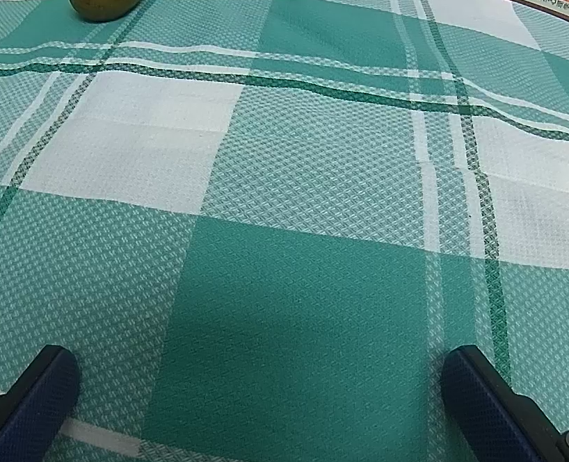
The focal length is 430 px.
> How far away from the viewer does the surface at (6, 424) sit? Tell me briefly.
Somewhere near 6.8 centimetres.
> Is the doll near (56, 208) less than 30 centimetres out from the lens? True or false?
The camera can't see the doll from here.
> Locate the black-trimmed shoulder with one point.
I can't tell, because I don't see any black-trimmed shoulder.
